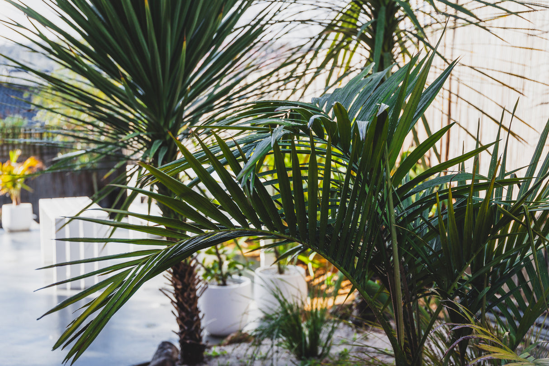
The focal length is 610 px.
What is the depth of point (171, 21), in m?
3.107
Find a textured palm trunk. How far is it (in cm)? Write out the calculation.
Pixel: (184, 295)
Opposite edges: (169, 145), (194, 364)
Apparent size = sqrt((194 - 169)^2 + (364 - 145)^2) = 220 px
Real size ≈ 135.6 cm
Distance from the camera = focal length * real size / apparent size = 610 * 135.6 / 220 = 376.0 cm
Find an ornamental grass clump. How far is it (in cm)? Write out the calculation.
Pixel: (300, 324)
Opposite edges: (253, 353), (343, 278)
Apparent size = sqrt((343 - 253)^2 + (353 - 278)^2) = 117 px
Real size ≈ 71.7 cm
Distance from the camera = focal length * real size / apparent size = 610 * 71.7 / 117 = 373.8 cm
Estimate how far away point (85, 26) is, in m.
3.003
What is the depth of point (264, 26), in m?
3.181
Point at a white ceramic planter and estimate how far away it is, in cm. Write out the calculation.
Pixel: (226, 306)
Opposite edges: (208, 332), (246, 278)
Apparent size = sqrt((246 - 208)^2 + (332 - 278)^2) = 66 px
Real size ≈ 49.1 cm
Distance from the camera = focal length * real size / apparent size = 610 * 49.1 / 66 = 453.8 cm
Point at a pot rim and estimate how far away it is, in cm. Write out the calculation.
Pixel: (286, 274)
Opposite edges: (253, 271), (305, 271)
Apparent size = 305 - 253 = 52 px
Real size ≈ 38.8 cm
Distance from the camera = focal length * real size / apparent size = 610 * 38.8 / 52 = 455.2 cm
